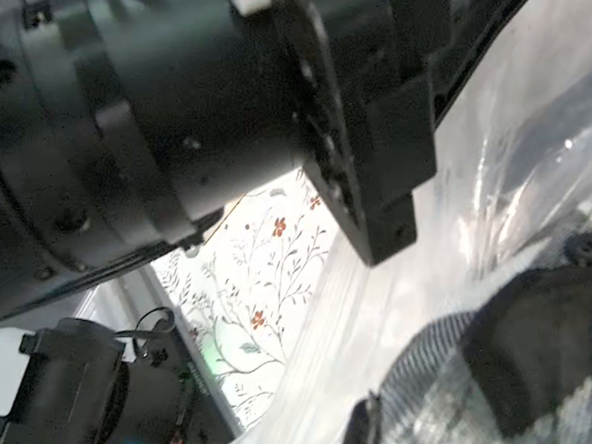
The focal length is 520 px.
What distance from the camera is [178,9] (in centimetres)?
11.3

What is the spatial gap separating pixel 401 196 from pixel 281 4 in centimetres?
4.8

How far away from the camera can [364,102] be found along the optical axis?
10.1cm

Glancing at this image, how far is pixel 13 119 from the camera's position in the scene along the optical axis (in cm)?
11.0

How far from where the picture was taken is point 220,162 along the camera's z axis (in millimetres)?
123

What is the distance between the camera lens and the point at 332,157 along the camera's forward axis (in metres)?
0.121

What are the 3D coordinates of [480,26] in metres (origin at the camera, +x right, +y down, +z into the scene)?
(0.054, -0.053, 0.139)

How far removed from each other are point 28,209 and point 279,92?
0.176 ft

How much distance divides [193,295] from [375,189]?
0.483 metres

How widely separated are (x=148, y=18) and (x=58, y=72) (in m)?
0.020

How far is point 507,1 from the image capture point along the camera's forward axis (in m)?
0.138

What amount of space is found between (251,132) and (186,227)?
0.085 ft

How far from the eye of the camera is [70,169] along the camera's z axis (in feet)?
0.373

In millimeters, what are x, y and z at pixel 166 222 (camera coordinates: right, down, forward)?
(-28, -1, 125)

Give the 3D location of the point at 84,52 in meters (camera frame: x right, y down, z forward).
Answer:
(-0.042, -0.033, 0.111)

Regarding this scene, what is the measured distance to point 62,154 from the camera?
0.112 meters

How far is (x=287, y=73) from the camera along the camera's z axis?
0.117m

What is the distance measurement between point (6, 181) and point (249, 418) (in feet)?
1.209
